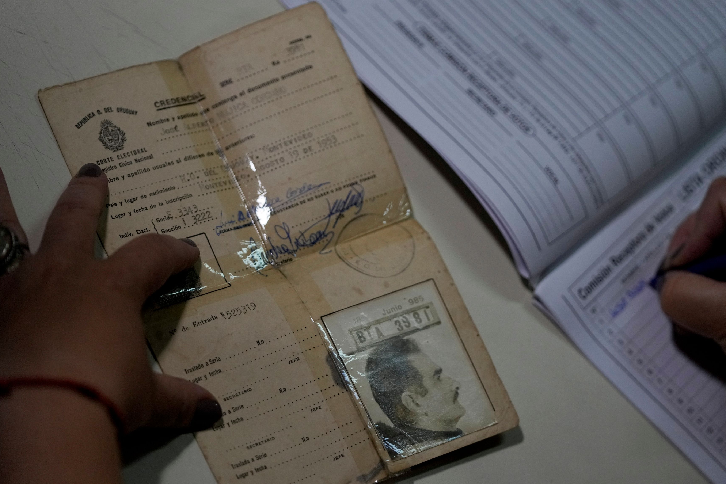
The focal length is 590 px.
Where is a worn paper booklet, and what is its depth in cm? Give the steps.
Location: (286, 263)
Opposite edges: (181, 57), (392, 470)
Apparent size = sqrt((392 - 181)^2 + (470 - 57)^2) = 464 px
Physical size: about 18.6 cm
Depth = focal length * physical size / apparent size = 590 * 18.6 / 464 = 23.7 cm
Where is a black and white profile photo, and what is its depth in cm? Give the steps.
Location: (410, 370)
Opposite edges: (368, 300), (452, 438)
Apparent size = sqrt((452 - 368)^2 + (438 - 300)^2) = 162 px
Physical size: about 6.4 cm
Depth = focal length * physical size / apparent size = 590 * 6.4 / 162 = 23.3 cm
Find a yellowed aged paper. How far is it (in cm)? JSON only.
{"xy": [228, 301], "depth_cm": 23.1}
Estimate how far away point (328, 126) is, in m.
0.252
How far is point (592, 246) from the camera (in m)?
0.274
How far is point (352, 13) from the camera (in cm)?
27.3
